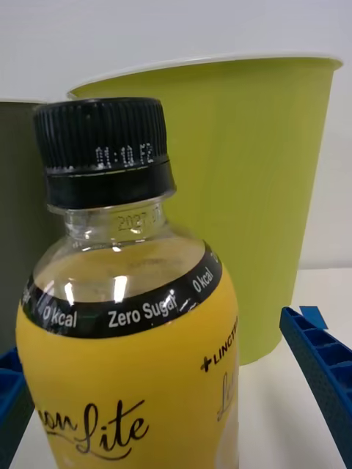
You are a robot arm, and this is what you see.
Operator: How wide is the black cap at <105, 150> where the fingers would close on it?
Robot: My estimate is 2.8 centimetres.
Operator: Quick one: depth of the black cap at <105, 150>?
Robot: That's 5.7 centimetres.
